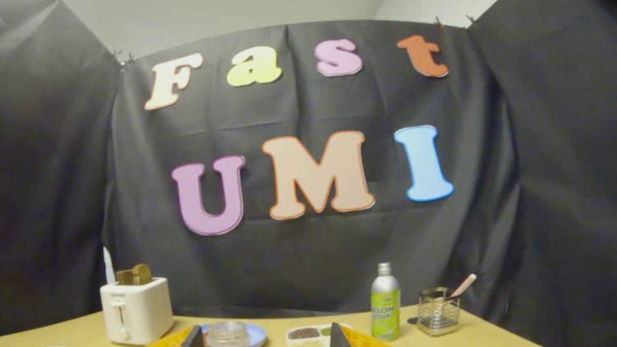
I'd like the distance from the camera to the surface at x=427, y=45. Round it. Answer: The depth is 123 cm.
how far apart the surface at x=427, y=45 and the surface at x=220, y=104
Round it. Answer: Just about 107 cm.
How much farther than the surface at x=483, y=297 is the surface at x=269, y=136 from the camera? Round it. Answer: Something like 37 cm.
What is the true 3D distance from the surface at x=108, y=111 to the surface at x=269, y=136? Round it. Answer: Roughly 104 cm.
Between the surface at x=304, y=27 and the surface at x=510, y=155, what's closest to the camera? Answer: Pretty sure it's the surface at x=510, y=155.
